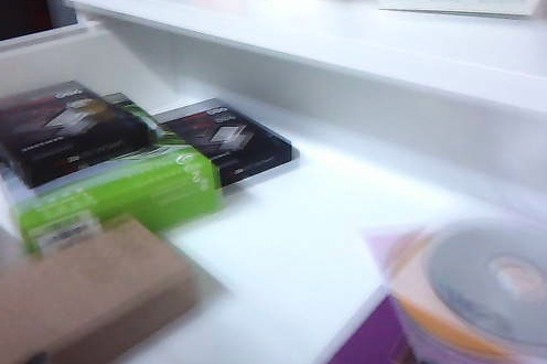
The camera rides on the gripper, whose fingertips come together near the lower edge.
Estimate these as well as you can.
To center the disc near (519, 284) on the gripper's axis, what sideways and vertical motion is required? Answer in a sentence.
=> You'd move 162 millimeters right and 155 millimeters down.
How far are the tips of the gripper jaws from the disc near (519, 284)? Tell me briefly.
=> 288 millimeters in a straight line.
